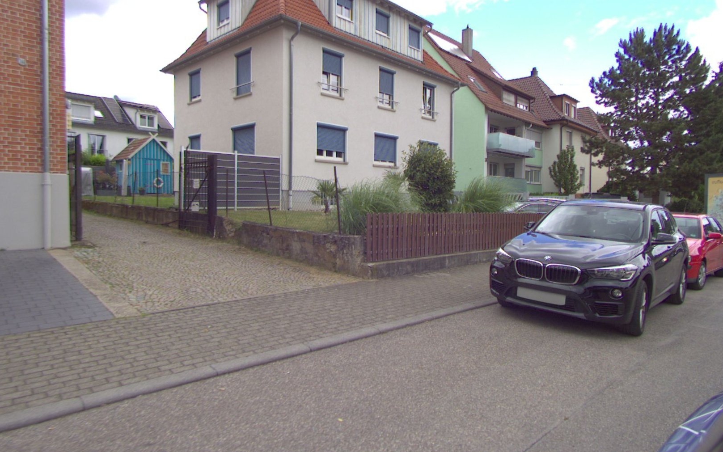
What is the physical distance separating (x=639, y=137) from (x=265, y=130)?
24.6m

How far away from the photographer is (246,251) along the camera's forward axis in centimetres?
980

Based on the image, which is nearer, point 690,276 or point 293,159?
point 690,276

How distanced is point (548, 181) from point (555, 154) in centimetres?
212

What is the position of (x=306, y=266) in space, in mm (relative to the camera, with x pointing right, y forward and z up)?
(-1065, 8607, -758)

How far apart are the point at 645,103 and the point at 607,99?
203 cm

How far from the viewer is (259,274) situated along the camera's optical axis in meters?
7.77

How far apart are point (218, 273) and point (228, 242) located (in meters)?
3.26

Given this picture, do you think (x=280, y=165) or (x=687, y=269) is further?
(x=280, y=165)

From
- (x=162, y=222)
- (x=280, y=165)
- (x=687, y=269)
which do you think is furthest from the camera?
(x=280, y=165)

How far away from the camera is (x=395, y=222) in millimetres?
8469

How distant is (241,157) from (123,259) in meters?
6.89

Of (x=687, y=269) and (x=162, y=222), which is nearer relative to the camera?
(x=687, y=269)

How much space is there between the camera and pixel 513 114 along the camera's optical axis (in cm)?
3114

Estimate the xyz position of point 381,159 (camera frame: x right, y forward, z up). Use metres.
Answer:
(0.85, 19.88, 2.88)

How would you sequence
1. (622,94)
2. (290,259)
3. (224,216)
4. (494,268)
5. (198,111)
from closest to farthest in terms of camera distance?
(494,268) → (290,259) → (224,216) → (198,111) → (622,94)

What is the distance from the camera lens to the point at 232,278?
24.0 ft

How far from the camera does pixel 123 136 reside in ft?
138

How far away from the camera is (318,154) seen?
17030mm

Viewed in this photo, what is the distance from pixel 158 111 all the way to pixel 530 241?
4980cm

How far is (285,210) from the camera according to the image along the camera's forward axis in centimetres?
1384

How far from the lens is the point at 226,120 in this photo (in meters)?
18.1

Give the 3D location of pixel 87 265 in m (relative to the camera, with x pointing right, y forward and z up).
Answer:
(-4.62, 7.28, -0.64)
